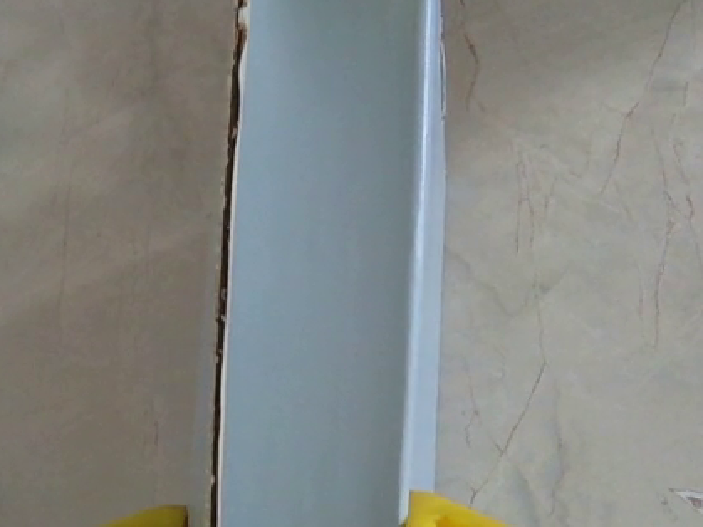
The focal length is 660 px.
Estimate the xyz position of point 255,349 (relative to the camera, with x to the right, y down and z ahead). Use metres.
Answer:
(-0.012, 0.011, 0.079)

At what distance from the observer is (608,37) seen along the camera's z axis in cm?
23.2

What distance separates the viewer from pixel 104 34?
0.894 ft

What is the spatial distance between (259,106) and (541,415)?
0.503 ft

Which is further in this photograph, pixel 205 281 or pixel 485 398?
pixel 205 281

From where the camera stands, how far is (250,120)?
3.29 inches

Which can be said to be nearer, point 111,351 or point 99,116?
point 111,351

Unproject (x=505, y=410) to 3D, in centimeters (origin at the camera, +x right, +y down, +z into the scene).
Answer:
(4.7, 4.5, 20.6)

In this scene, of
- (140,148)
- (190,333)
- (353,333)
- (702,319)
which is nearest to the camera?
(353,333)

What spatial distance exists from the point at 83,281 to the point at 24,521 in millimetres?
90

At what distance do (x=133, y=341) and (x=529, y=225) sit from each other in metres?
0.143

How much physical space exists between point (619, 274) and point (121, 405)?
0.172 metres

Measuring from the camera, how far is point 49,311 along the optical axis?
24.3cm

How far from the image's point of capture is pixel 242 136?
3.28 inches

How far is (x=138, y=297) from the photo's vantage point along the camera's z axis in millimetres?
238

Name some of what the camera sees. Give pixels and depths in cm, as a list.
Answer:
- box (326, 254): 8.1 cm

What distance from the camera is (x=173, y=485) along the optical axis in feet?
0.711

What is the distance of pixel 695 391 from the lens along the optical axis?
199mm
